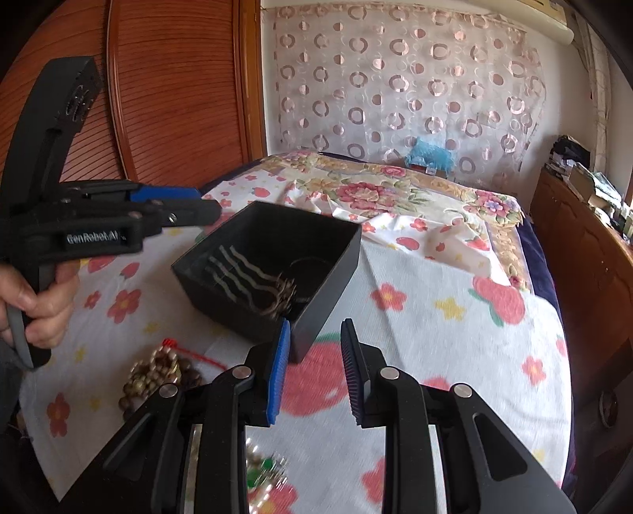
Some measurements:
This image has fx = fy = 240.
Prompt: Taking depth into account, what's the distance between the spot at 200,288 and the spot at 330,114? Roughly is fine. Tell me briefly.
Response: Straight line: 2075 millimeters.

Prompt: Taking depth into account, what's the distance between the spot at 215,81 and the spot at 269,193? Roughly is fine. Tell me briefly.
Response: Straight line: 668 millimeters.

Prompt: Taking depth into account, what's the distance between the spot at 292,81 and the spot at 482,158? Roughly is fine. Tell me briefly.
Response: Straight line: 1705 millimeters.

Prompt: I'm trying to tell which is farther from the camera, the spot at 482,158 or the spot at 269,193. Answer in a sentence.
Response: That's the spot at 482,158.

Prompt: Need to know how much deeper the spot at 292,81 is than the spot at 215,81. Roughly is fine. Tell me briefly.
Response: 821 millimeters.

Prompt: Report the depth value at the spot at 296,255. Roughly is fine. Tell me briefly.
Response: Looks like 264 millimeters.

